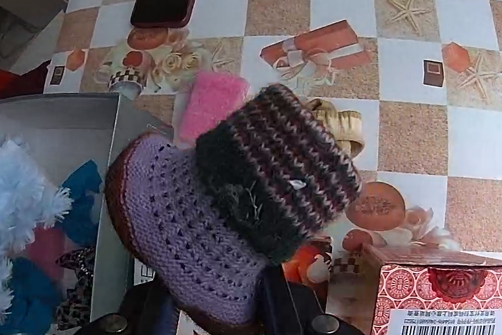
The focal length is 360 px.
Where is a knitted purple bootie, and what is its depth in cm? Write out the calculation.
Position in the image: (217, 220)
Opposite edges: (156, 272), (323, 125)
Size in the image = √((323 − 156)² + (272 − 125)²) = 222 px
Physical size ≈ 5.9 cm
Distance from the camera = focal length × physical size ÷ size in the image = 360 × 5.9 ÷ 222 = 9.6 cm
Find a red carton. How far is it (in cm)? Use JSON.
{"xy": [446, 301], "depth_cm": 12.8}
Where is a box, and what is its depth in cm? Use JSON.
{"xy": [43, 121], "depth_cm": 37.4}
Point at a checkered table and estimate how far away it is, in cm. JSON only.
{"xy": [478, 11], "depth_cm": 26.9}
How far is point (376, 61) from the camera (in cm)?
29.9
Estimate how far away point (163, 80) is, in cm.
36.6
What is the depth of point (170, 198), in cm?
9.7
